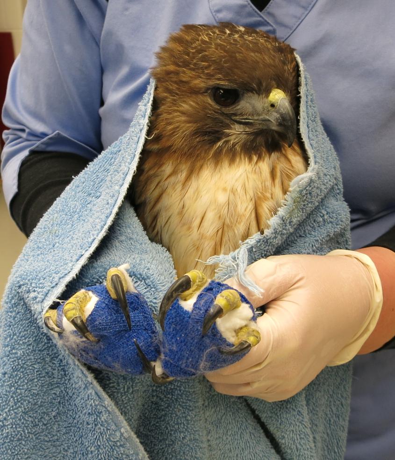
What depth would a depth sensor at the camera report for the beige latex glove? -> Close to 0.357 m.
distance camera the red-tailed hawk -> I'd estimate 0.410 m.
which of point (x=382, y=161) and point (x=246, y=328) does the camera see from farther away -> That would be point (x=382, y=161).
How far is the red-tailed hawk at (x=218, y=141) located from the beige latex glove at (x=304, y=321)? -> approx 0.126 m
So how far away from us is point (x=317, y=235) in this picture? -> Point (x=317, y=235) sits about 0.382 m away.
